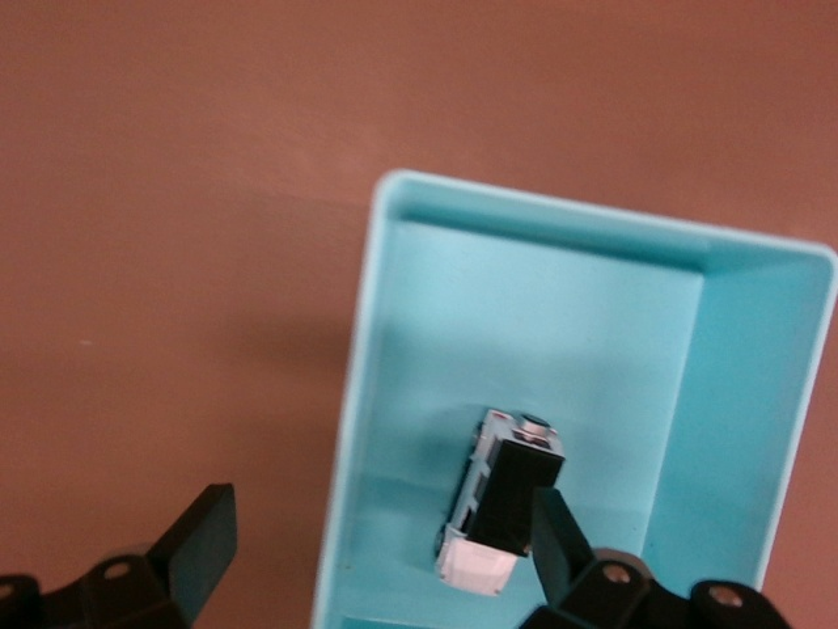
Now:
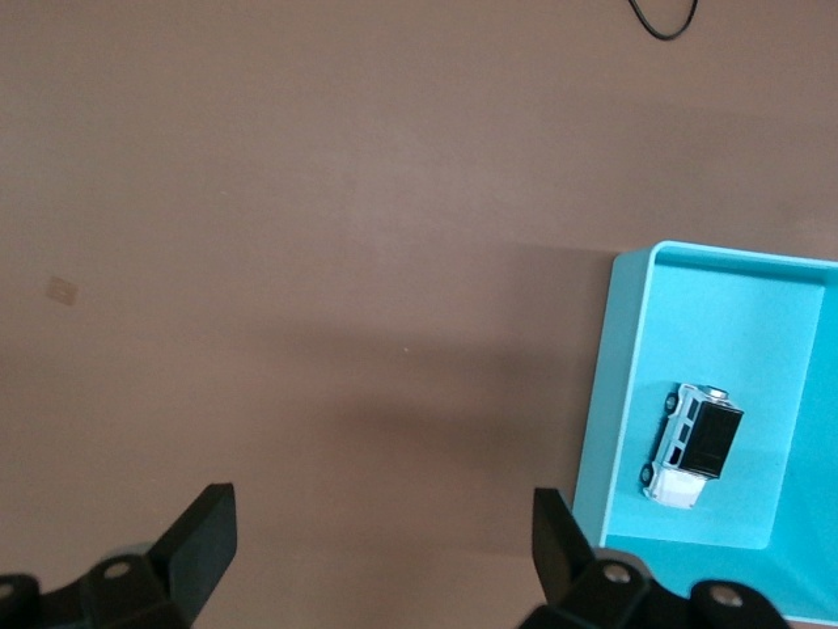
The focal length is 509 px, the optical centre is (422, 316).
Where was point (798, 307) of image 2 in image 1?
[665, 304]
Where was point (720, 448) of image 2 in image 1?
[528, 512]
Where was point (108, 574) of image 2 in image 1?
on the gripper
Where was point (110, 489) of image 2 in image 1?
out of view
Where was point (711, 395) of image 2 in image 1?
[525, 429]
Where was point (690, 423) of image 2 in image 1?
[487, 473]
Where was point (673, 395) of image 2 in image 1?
[480, 425]
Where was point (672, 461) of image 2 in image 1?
[462, 528]
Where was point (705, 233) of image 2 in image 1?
[531, 189]
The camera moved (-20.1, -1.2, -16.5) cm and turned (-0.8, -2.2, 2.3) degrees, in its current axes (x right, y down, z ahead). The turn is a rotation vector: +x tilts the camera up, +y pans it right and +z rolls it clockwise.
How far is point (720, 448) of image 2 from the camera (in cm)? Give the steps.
In image 1: (528, 512)
Lens distortion: small
With the camera's turn undone = (528, 512) rotated by (0.8, 2.2, -2.3) degrees = (556, 501)
Shift in x = 556 - 720 = -164 px
Pixels from centre = 556 - 422 = 134 px
Depth = (focal length * move right - pixels from centre * move ahead) / shift = (509 * (-20.1) - 134 * (-16.5)) / (-164) = (-10230.9 - (-2211)) / (-164) = -8019.9 / (-164) = 48.9 cm
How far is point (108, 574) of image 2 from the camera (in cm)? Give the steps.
In image 1: it moves with the camera, so can't triangulate
Estimated depth: about 10.4 cm
